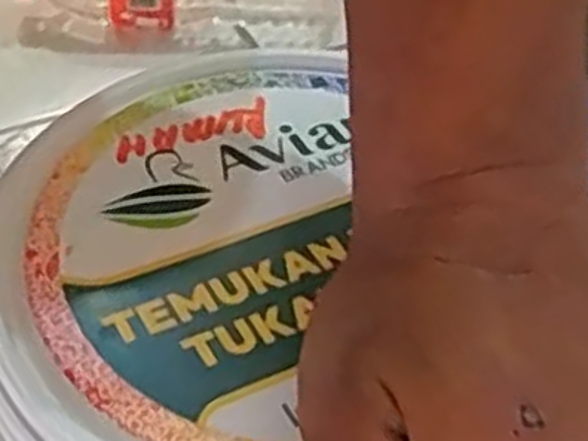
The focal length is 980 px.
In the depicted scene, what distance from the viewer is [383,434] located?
18.7 centimetres

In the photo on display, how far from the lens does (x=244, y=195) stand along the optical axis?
281mm

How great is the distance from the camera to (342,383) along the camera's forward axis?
197 mm

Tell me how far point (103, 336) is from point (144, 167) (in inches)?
2.47

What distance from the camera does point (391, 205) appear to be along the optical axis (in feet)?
0.702

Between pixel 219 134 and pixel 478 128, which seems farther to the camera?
pixel 219 134

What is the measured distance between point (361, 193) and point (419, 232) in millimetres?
21

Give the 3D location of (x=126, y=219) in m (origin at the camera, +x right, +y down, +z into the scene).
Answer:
(-0.046, 0.000, 0.271)

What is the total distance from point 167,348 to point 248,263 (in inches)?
1.37

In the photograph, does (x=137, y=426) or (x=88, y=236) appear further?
(x=88, y=236)

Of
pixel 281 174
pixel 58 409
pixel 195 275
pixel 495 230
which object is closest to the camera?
pixel 495 230

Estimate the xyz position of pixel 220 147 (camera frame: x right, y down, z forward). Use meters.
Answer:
(-0.022, -0.022, 0.294)

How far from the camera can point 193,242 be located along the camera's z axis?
0.876 feet

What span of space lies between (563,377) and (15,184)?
0.535 feet

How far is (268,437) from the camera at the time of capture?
22.5 centimetres

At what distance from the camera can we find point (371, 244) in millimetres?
219

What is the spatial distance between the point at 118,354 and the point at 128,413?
0.057 feet

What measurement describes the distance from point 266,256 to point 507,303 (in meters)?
0.085

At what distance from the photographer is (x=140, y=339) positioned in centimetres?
24.2

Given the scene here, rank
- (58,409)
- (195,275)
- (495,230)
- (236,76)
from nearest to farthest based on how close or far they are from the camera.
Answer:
(495,230), (58,409), (195,275), (236,76)

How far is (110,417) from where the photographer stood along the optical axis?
226 mm

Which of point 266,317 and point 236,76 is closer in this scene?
point 266,317

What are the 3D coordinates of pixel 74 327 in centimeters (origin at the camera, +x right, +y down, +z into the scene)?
(-5.4, 2.6, 24.2)
